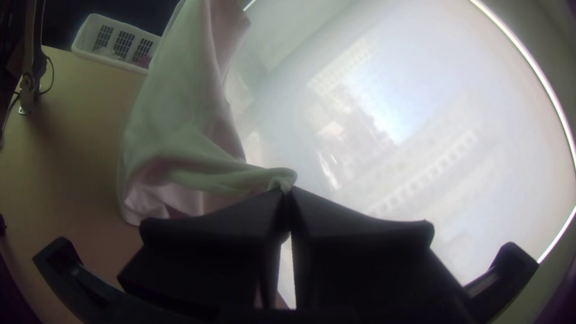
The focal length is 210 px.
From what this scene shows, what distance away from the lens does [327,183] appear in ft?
2.314

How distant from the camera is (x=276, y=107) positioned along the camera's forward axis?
0.850 metres

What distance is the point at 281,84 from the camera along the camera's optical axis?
2.783ft

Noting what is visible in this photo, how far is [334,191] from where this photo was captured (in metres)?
0.689

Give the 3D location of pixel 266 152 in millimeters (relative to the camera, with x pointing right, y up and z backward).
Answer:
(-93, -60, -850)

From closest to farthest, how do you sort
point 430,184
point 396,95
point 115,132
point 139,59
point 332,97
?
1. point 115,132
2. point 430,184
3. point 396,95
4. point 332,97
5. point 139,59

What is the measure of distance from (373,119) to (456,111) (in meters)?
0.297

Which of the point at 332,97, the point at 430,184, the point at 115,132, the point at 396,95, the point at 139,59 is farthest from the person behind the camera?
the point at 139,59

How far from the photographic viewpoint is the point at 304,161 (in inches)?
29.90

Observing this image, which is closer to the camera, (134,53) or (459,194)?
(459,194)

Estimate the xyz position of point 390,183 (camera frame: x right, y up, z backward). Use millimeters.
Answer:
(326, -147, -595)

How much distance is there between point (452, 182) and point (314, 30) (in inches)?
30.98

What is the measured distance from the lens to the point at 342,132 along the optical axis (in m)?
0.698

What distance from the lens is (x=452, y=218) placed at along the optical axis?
460 millimetres

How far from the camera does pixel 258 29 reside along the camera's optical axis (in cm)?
95.1

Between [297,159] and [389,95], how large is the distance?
0.405 meters

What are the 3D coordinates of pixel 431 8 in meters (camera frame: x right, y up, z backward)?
(0.556, 0.506, -0.539)

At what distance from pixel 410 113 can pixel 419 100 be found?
2.26 inches

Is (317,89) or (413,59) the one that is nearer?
(413,59)

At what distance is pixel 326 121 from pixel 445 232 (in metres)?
0.581

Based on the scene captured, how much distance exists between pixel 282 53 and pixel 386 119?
525 millimetres

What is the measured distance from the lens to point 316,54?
78.3 cm

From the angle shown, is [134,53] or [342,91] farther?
[134,53]
